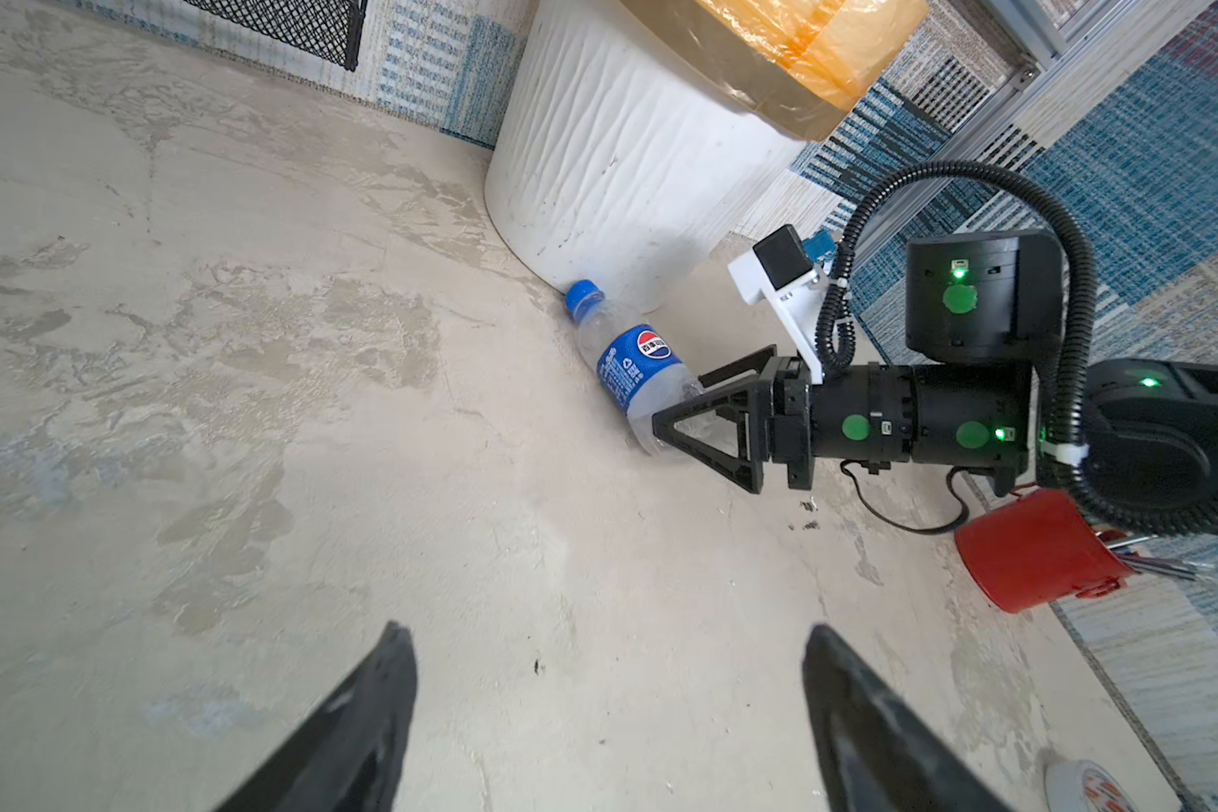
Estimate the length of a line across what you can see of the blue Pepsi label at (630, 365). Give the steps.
Actual size: about 5.4 cm
Endpoints: (607, 388), (660, 337)
Apparent size = sqrt((660 - 607)^2 + (388 - 337)^2) = 74 px
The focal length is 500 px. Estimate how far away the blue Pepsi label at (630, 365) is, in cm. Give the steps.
Distance = focal length * actual size / apparent size = 500 * 5.4 / 74 = 36.5 cm
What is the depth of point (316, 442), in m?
0.270
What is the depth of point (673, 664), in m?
0.300
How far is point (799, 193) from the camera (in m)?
0.757
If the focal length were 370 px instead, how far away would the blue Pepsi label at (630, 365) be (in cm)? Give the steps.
Distance = focal length * actual size / apparent size = 370 * 5.4 / 74 = 27.0 cm
